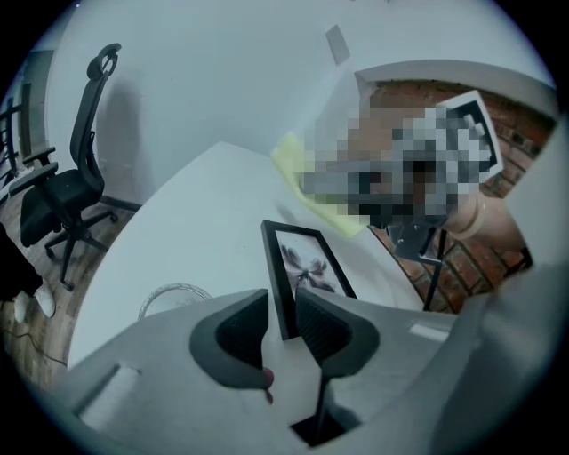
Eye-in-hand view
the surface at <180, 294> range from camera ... 3 in
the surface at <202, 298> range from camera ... 4 in
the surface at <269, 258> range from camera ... 6 in
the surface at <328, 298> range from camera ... 3 in
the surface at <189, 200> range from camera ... 7 in
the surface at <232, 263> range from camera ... 5 in
